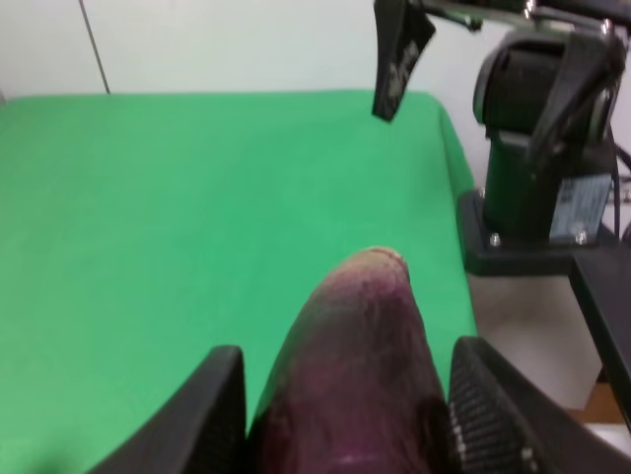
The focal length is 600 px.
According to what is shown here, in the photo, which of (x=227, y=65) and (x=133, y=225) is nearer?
(x=133, y=225)

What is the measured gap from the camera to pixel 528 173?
0.357 metres

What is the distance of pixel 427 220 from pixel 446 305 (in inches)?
3.28

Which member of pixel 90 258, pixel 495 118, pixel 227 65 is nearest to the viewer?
pixel 495 118

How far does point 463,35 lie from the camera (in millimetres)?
579

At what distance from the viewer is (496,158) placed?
369 millimetres

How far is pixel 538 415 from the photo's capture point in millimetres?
81

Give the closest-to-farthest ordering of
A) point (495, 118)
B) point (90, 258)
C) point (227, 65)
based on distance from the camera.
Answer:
point (495, 118)
point (90, 258)
point (227, 65)

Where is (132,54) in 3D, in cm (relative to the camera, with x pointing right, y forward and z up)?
(-19.3, 64.1, 18.9)

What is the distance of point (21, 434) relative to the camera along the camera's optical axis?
34.6cm

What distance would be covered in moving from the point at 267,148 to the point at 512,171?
0.809 ft

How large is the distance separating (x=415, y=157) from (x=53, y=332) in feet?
1.025

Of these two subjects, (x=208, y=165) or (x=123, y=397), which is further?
(x=208, y=165)

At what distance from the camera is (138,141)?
0.576 meters

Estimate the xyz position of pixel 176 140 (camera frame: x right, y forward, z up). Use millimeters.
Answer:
(-131, 572, 88)

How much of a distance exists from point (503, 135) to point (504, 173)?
26mm

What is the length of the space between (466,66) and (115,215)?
0.363m

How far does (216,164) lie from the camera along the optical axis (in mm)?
532

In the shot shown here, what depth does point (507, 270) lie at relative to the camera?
0.391 m

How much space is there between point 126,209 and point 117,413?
19.3 centimetres

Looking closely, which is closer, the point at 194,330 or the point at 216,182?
the point at 194,330

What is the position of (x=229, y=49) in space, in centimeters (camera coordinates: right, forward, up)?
(-8.8, 62.2, 18.9)

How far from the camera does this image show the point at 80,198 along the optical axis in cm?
50.9
